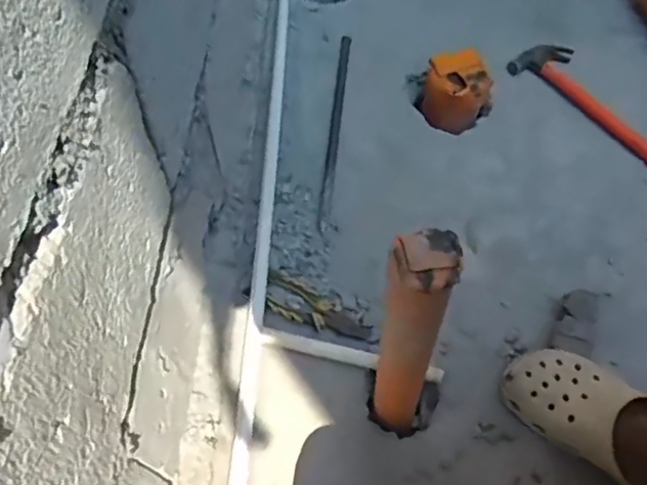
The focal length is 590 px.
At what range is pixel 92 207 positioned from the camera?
0.393m

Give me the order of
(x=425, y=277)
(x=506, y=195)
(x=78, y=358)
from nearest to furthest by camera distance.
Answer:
1. (x=78, y=358)
2. (x=425, y=277)
3. (x=506, y=195)

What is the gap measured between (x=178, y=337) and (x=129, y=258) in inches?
7.95

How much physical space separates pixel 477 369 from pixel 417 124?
1.446 feet

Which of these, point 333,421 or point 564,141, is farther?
point 564,141

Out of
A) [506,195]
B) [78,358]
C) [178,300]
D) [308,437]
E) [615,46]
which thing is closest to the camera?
[78,358]

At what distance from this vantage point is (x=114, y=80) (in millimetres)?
413

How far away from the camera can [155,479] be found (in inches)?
22.85

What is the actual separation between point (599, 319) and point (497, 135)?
0.357 m

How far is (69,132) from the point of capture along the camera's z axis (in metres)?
0.356

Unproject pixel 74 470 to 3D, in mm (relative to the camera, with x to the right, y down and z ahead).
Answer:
(-159, 146, 387)

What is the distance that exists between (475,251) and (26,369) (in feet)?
2.255

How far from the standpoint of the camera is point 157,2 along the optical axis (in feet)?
1.641

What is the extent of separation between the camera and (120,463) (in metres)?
0.481

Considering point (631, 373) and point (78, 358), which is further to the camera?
point (631, 373)

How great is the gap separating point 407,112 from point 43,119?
77.2 centimetres

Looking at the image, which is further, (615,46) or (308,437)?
(615,46)

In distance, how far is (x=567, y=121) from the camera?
3.303 ft

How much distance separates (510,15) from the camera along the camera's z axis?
1187 millimetres

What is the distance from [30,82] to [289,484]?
57.1cm

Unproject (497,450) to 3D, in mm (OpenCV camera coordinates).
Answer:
(221, 265, 738)

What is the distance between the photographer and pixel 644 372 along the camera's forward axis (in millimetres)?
780

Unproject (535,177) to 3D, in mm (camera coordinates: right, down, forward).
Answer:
(354, -108, 964)
